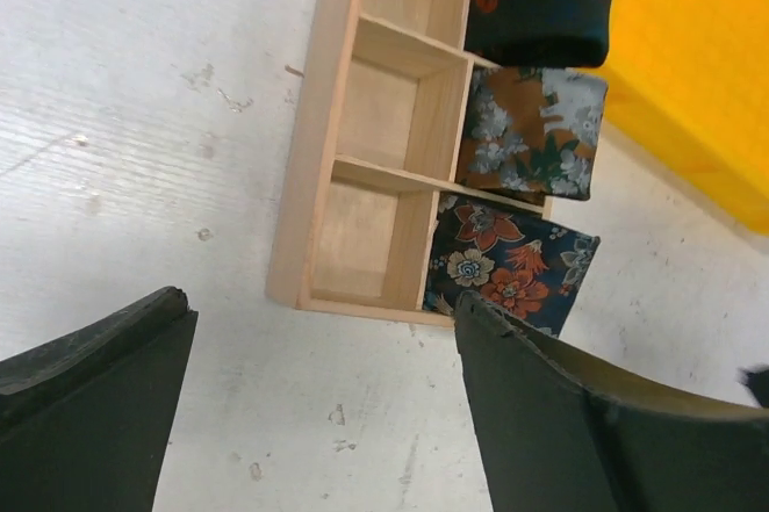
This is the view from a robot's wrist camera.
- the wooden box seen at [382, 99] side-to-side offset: right by 3 centimetres
